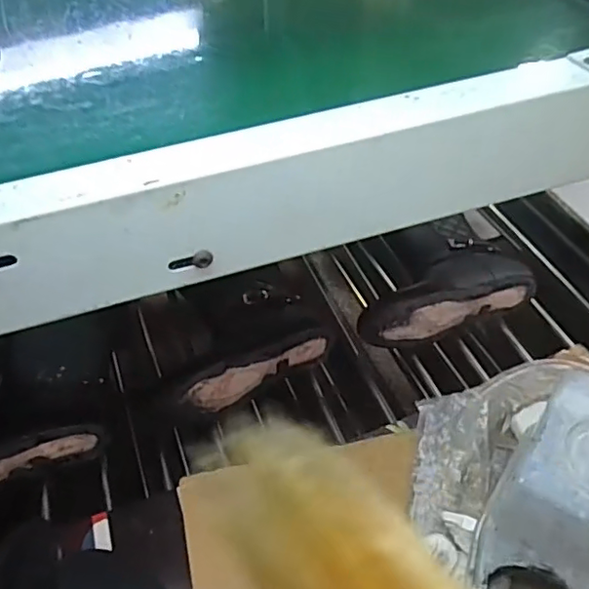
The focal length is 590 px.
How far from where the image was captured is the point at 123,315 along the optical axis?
0.686 meters

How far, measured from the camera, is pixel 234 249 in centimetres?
39.9

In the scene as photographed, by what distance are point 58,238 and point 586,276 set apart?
31.40 inches

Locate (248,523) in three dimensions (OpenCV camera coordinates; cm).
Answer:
(-4.2, 20.8, 52.0)

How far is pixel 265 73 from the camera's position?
50.2cm

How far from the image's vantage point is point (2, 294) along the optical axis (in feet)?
1.151

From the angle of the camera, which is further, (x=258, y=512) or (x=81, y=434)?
(x=81, y=434)

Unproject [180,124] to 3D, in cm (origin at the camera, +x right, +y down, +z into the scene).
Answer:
(-7.8, -11.5, 40.8)

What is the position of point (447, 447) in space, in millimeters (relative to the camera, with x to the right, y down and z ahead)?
(144, 146, 555)

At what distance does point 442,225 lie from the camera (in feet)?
2.855

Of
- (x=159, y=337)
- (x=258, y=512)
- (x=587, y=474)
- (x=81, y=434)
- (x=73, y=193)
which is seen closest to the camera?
(x=73, y=193)

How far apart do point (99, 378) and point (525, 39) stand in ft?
1.790

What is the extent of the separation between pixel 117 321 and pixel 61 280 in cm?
33.9

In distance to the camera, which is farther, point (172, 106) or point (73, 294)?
point (172, 106)

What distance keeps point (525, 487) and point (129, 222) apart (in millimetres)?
317

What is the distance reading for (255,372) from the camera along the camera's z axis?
0.659 meters

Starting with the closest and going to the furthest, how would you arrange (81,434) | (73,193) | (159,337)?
(73,193) < (81,434) < (159,337)

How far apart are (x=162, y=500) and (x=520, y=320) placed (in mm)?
798

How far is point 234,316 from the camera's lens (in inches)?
29.05

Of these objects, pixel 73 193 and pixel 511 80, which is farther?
pixel 511 80

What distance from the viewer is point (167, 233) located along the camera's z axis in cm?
36.4

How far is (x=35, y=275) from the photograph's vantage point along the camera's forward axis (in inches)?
13.69

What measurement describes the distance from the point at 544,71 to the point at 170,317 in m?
0.476
